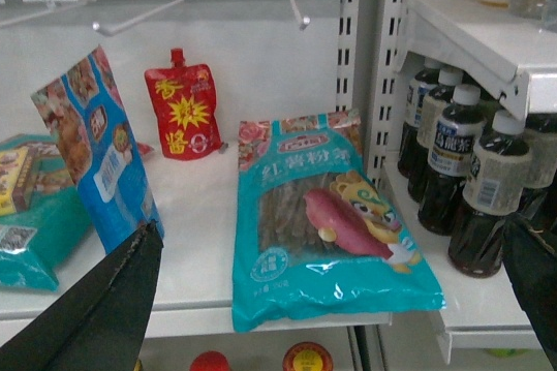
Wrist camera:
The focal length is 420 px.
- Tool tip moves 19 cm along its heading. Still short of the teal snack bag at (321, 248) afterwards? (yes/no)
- yes
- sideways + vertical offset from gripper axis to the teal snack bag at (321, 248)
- 2.5 cm right; 23.6 cm down
